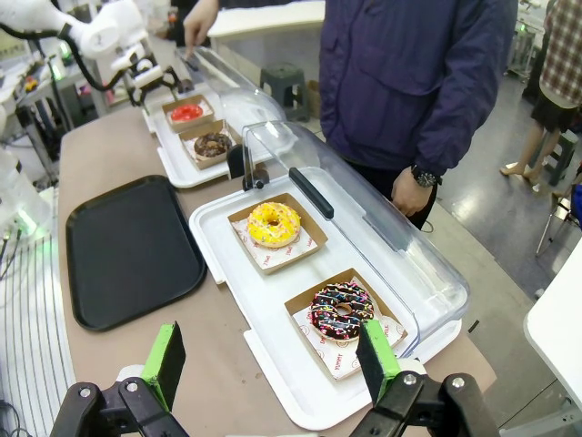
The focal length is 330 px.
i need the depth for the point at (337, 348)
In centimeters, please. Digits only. 45.3
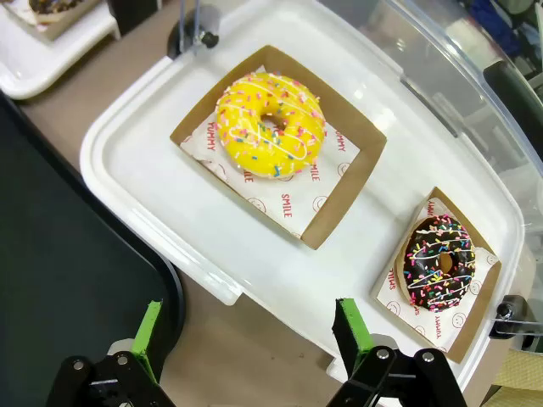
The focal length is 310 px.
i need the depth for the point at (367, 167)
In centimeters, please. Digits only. 26.4
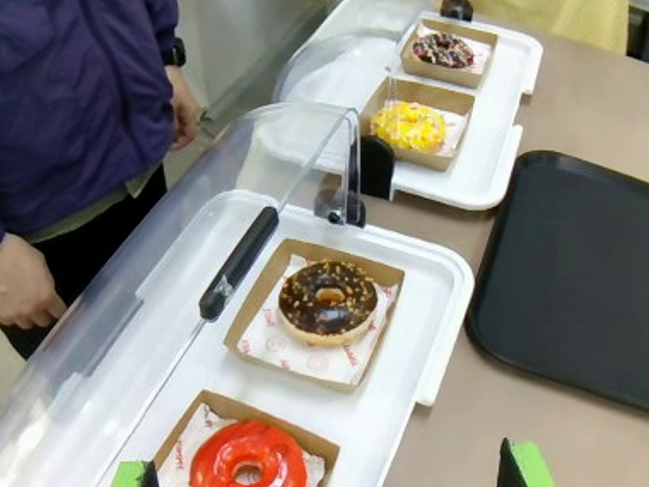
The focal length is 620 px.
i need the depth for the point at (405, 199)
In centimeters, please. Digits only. 71.7
